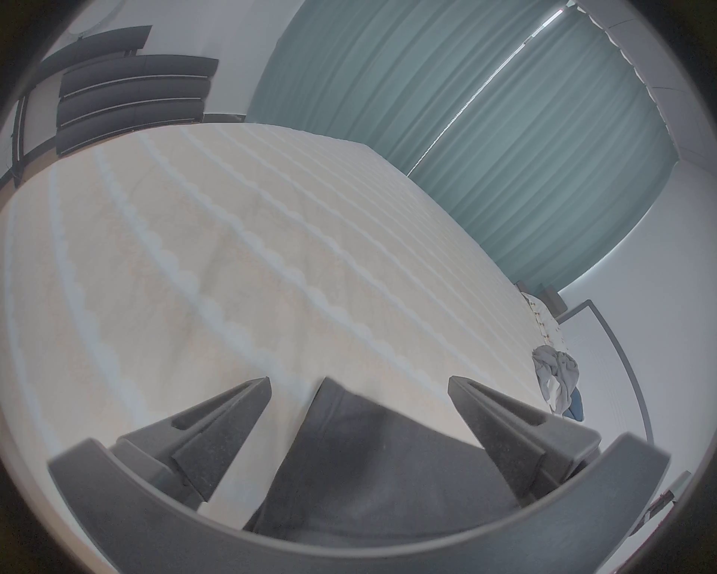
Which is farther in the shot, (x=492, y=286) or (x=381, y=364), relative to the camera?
(x=492, y=286)

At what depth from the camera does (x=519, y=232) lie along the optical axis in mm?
1215

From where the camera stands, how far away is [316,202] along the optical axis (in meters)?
0.287

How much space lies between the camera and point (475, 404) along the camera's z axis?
0.067 meters

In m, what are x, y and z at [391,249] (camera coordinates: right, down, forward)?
(0.058, -0.064, 0.325)

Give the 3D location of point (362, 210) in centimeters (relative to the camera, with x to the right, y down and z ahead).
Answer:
(1.0, -14.7, 35.7)

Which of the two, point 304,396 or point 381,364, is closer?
point 304,396

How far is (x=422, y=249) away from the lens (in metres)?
0.411

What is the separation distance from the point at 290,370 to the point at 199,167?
0.283 meters

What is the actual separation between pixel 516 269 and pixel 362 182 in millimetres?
1656

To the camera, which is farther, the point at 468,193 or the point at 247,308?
the point at 468,193

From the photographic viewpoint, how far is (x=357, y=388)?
5.95 inches

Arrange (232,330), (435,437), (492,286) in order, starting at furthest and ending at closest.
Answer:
(492,286)
(435,437)
(232,330)

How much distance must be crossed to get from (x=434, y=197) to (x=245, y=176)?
1.393m

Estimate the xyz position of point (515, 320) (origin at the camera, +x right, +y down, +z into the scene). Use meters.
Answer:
(0.609, 0.125, 0.608)

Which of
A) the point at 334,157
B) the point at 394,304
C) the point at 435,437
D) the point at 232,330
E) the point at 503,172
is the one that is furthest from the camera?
the point at 503,172

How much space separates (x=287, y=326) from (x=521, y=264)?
190.8cm

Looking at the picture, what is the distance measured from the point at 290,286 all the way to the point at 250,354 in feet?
0.236

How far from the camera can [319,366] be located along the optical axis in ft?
0.479

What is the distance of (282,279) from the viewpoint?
6.79 inches

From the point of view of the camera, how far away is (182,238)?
0.436 ft

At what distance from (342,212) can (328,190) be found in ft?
0.225

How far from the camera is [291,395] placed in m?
0.121
